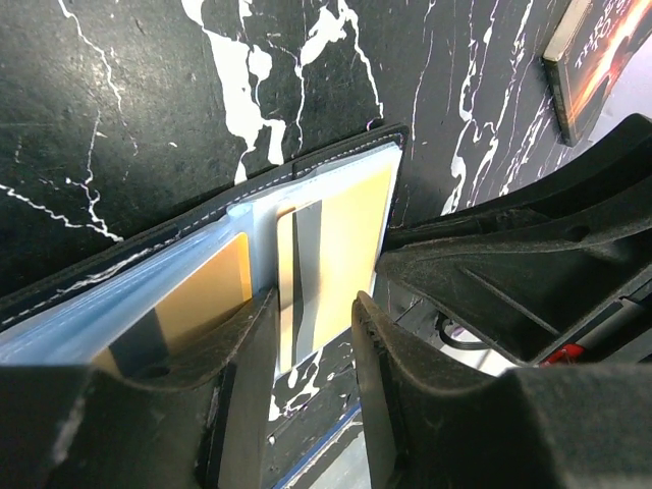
(1) farther from camera: the surface at x=234, y=312 or the surface at x=52, y=275?
Solution: The surface at x=234, y=312
(2) the depth at the surface at x=529, y=403?
Solution: 3.2 cm
(3) How far back from the lens is the surface at x=343, y=299?
Solution: 18.1 cm
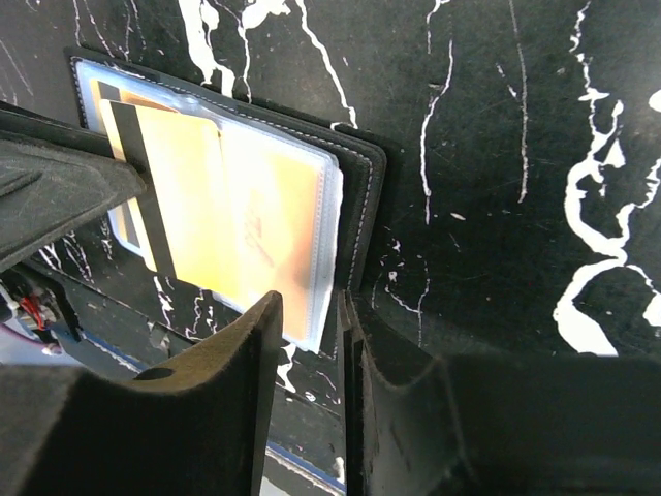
(4) farther from camera: the surface at x=131, y=203 or the surface at x=224, y=355?
Solution: The surface at x=131, y=203
(5) the depth at the surface at x=614, y=67?
Solution: 9.1 cm
(6) How far back from the lens is the surface at x=635, y=164?
Solution: 9.8 cm
